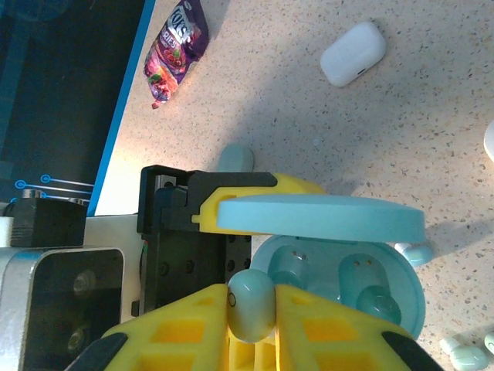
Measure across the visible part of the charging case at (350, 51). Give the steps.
Real size ≈ 4.1 cm
Edges: (340, 37), (365, 70)
Apparent size = √((365 - 340)² + (70 - 37)²) = 41 px
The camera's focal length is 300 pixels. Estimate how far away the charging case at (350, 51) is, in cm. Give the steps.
Distance = focal length · real size / apparent size = 300 · 4.1 / 41 = 30.0 cm
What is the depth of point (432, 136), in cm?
24.7
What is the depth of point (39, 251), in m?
0.086
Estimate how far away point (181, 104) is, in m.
0.488
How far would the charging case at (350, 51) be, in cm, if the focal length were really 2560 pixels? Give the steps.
Distance = focal length · real size / apparent size = 2560 · 4.1 / 41 = 256.0 cm
